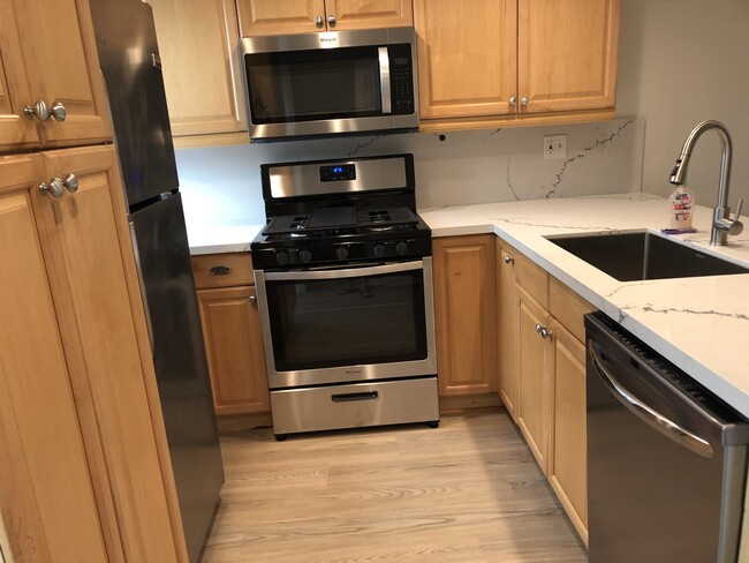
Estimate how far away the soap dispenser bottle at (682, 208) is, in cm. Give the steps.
Endpoints: (682, 185), (680, 231)
Physical size ≈ 15.3 cm
Size in the image = √((682 − 680)² + (231 − 185)²) = 46 px
Focal length ≈ 570 px
Distance = focal length × physical size ÷ size in the image = 570 × 15.3 ÷ 46 = 189.6 cm
